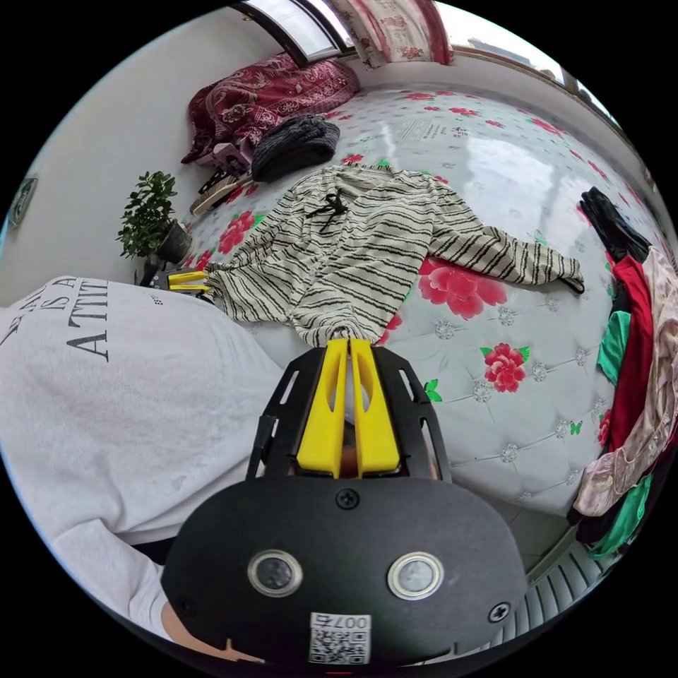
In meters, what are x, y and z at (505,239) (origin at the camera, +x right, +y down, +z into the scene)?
(0.341, -0.218, 0.286)

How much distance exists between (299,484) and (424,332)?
370 mm

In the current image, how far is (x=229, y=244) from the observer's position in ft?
2.36

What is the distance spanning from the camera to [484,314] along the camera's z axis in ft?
1.07

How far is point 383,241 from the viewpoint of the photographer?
16.06 inches

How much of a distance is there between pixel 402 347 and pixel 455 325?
0.378ft

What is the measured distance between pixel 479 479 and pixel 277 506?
0.42 metres

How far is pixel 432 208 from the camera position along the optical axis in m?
0.38

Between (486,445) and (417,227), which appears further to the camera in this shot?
(417,227)

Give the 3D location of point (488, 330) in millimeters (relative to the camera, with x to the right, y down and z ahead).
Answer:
(286, -29, 318)

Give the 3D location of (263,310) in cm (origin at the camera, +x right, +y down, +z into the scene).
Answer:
(-20.8, -9.4, 50.7)

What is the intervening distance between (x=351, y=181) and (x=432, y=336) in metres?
0.55

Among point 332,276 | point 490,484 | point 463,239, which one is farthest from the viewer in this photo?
point 332,276

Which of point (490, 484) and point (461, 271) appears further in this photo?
point (461, 271)

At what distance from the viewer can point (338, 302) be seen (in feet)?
1.40

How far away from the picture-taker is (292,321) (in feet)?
1.52

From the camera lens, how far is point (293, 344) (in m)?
0.46

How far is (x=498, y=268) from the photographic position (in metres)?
0.31

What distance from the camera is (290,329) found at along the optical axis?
47.4cm

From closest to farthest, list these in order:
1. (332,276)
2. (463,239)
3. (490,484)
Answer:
(490,484)
(463,239)
(332,276)

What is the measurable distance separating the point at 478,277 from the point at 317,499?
0.46 m

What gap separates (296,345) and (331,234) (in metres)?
0.31
